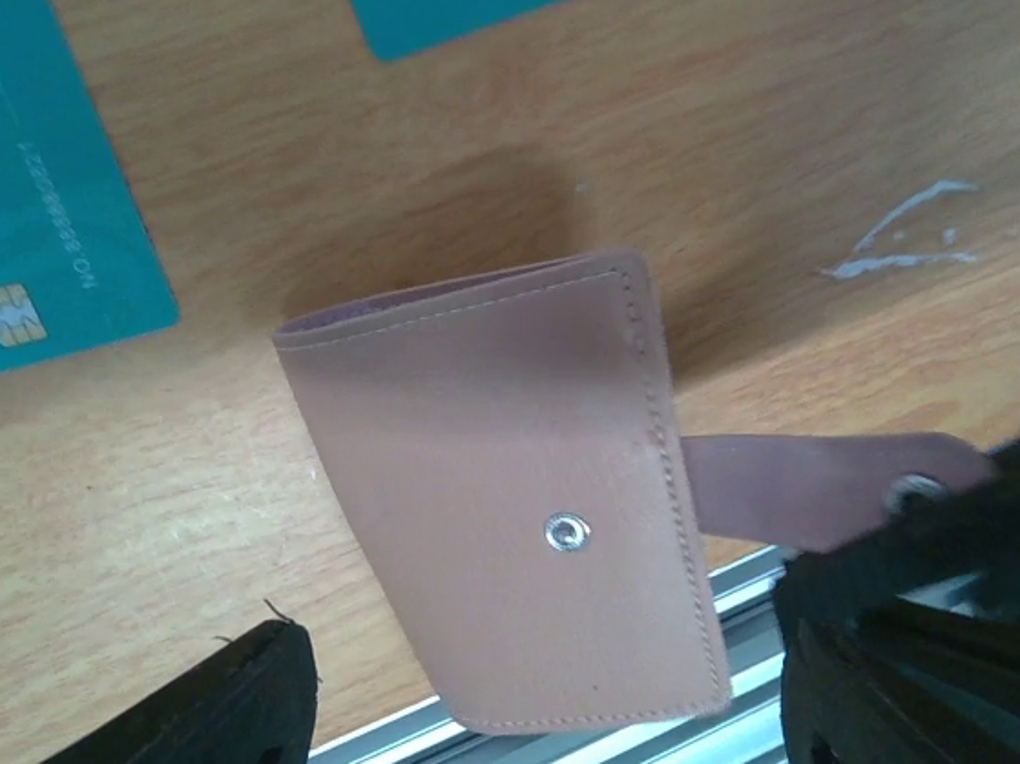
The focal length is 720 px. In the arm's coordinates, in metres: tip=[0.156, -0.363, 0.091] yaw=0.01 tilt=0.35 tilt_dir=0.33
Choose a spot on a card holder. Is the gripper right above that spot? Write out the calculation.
Card holder: at (489, 414)
Spot straight below the gripper: (465, 500)
Gap right in the picture ≈ 0.005 m
Gap up in the picture ≈ 0.018 m
Picture right, in the arm's axes = (cos(yaw), sin(yaw)) = (cos(0.01), sin(0.01)) = (1.000, 0.010)
Picture up, in the arm's axes = (-sin(yaw), cos(yaw)) = (-0.010, 1.000)
Move = gap right · picture right + gap up · picture up = 0.005 · (1.000, 0.010) + 0.018 · (-0.010, 1.000) = (0.005, 0.018) m
Target = tip + move = (0.156, -0.363) + (0.005, 0.018) = (0.161, -0.345) m
Length of the move = √(0.005² + 0.018²) = 0.019 m
Lined up (within 0.02 m)? 0.019 < 0.02, so yes
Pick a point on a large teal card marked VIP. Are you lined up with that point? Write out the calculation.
Large teal card marked VIP: at (409, 15)
Spot straight below the gripper: (465, 500)
Gap right in the picture ≈ -0.001 m
Gap up in the picture ≈ 0.089 m
Picture right, in the arm's axes = (cos(yaw), sin(yaw)) = (cos(0.01), sin(0.01)) = (1.000, 0.010)
Picture up, in the arm's axes = (-sin(yaw), cos(yaw)) = (-0.010, 1.000)
Move = gap right · picture right + gap up · picture up = -0.001 · (1.000, 0.010) + 0.089 · (-0.010, 1.000) = (-0.002, 0.089) m
Target = tip + move = (0.156, -0.363) + (-0.002, 0.089) = (0.154, -0.274) m
Length of the move = √((-0.002)² + 0.089²) = 0.089 m
Lined up (within 0.02 m)? 0.089 ≥ 0.02, so no
